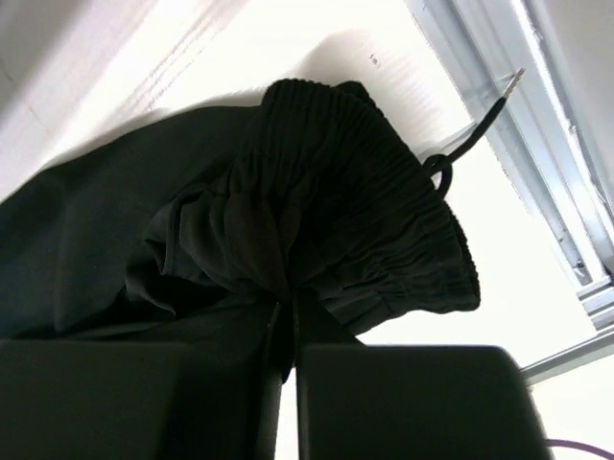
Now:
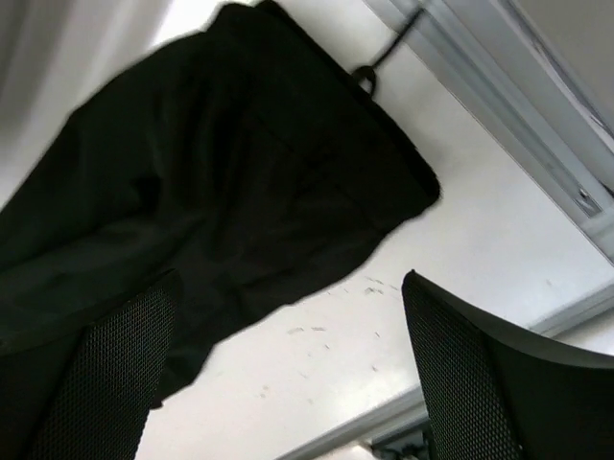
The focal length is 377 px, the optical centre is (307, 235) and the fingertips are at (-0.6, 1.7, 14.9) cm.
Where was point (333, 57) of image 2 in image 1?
[404, 137]
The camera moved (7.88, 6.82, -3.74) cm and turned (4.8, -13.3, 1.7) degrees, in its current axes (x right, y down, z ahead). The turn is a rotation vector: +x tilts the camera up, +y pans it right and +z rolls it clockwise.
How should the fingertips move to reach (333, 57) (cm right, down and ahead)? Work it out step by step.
In image 1: (404, 137)
Lens distortion: small
With the camera's turn undone = (404, 137) rotated by (-4.8, 13.3, -1.7) degrees = (499, 158)
Disparity in x = 499 - 333 = 166 px
Pixels from centre = 499 - 307 = 192 px
Depth = (focal length * move right - pixels from centre * move ahead) / disparity = (377 * 7.88 - 192 * (-3.74)) / 166 = (2970.76 - (-718.08)) / 166 = 3688.84 / 166 = 22.2 cm
Right of the camera = (x - centre x) * depth / focal length = (333 - 307) * 22.2 / 377 = 1.5 cm
Down from the camera = (y - centre y) * depth / focal length = (57 - 235) * 22.2 / 377 = -10.5 cm
From the fingertips = (right, down, depth) - fingertips = (1.5, -10.5, 22.2) - (-0.6, 1.7, 14.9) = (2.1, -12.2, 7.3) cm
If I closed now, would that point be between the fingertips? no
